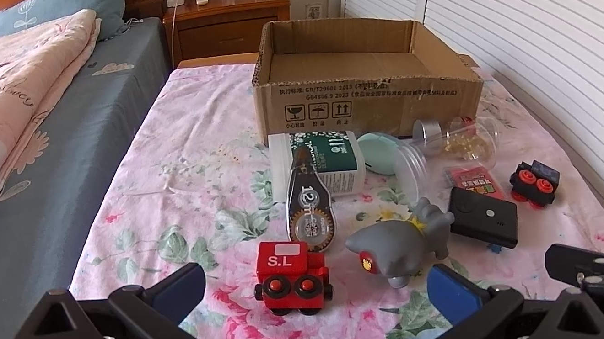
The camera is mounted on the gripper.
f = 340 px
breadth of the red train located at 291,273 - 4.9cm
closer one (the floral cloth located at 189,193, the red train located at 291,273) - The red train
the floral cloth located at 189,193 distance from the red train located at 291,273 - 15.5cm
